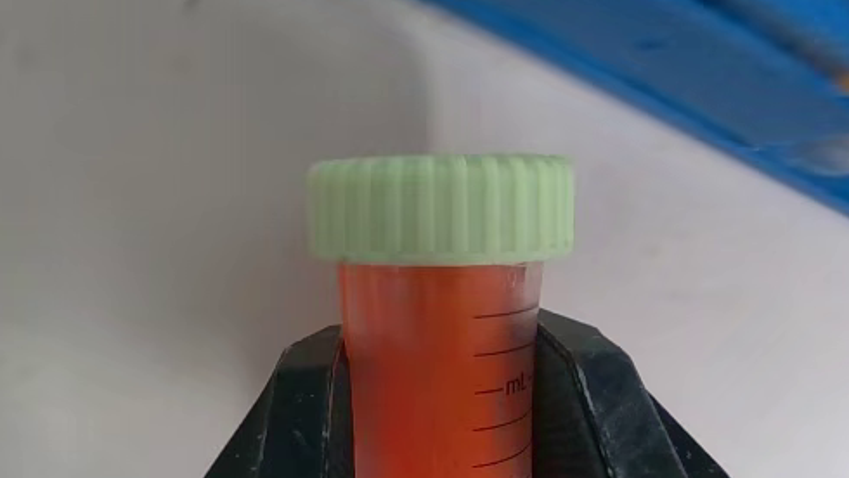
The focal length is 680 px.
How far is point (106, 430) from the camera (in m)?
0.107
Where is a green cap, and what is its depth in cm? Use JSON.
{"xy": [423, 208], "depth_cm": 7.5}
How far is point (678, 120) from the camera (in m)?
0.122
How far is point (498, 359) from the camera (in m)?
0.082
